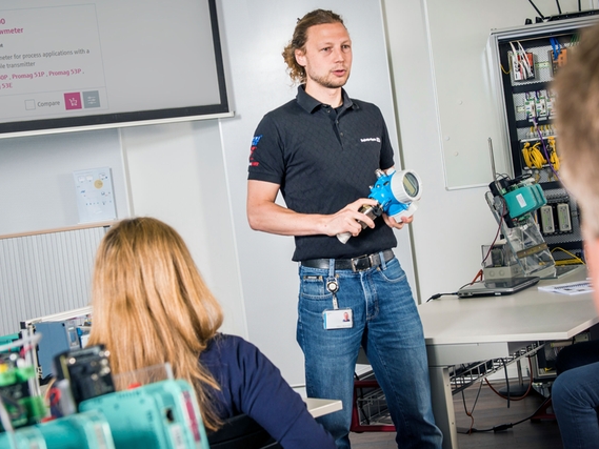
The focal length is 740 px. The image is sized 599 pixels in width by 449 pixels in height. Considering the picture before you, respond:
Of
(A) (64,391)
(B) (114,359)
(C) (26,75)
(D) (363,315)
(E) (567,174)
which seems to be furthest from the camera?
(C) (26,75)

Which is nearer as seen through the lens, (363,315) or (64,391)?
(64,391)

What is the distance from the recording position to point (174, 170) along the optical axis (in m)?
4.83

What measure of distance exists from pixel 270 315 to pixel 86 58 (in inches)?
71.4

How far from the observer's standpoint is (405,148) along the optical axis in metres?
4.55

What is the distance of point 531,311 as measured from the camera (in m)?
2.58

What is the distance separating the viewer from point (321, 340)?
90.7 inches

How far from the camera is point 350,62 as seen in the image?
2.55 metres

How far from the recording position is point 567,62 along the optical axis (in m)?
0.60

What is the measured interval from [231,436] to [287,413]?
0.16 meters

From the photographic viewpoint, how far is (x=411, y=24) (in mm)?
4557

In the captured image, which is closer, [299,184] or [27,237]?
[299,184]

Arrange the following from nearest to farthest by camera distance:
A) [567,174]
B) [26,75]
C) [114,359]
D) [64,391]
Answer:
[567,174], [64,391], [114,359], [26,75]

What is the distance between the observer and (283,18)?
4428 millimetres

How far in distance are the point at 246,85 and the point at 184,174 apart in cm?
79

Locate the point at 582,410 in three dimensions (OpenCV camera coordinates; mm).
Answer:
(858, 565, 2284)

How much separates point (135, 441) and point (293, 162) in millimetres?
1683

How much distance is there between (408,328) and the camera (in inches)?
90.3

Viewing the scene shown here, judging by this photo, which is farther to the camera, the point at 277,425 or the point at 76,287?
the point at 76,287

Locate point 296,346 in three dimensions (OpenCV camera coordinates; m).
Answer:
(-0.02, 0.73, 4.44)

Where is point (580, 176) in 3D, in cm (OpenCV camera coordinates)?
(21, -4, 57)

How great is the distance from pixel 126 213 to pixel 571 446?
10.3ft

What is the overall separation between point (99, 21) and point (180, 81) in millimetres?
544
